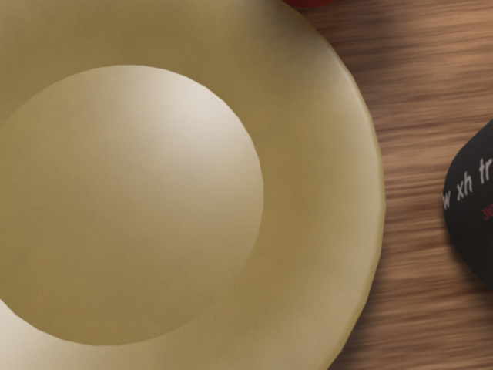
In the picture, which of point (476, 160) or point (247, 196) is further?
point (247, 196)

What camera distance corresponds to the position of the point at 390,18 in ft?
0.807

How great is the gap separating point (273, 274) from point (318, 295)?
0.020m

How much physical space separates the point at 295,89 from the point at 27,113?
0.385 ft

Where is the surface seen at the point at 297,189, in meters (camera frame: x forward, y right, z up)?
(0.210, 0.021, -0.002)

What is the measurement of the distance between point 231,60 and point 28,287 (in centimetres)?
12.6

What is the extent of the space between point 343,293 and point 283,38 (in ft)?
0.357

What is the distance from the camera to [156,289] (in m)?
0.202

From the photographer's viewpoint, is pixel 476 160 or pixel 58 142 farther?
pixel 58 142

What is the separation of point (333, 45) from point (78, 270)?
15.1cm

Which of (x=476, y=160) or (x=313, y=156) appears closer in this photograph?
(x=476, y=160)

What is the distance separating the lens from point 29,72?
0.747ft

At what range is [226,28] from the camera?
0.745 feet

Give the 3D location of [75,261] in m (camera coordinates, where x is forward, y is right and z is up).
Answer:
(0.205, -0.068, -0.031)

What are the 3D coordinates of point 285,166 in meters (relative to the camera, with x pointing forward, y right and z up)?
(0.214, 0.016, 0.008)

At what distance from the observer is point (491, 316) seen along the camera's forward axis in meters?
0.204

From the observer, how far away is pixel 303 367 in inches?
6.96

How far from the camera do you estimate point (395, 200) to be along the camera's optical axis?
0.716 feet

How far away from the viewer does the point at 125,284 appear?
203mm

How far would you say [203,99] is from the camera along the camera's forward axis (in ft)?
0.747
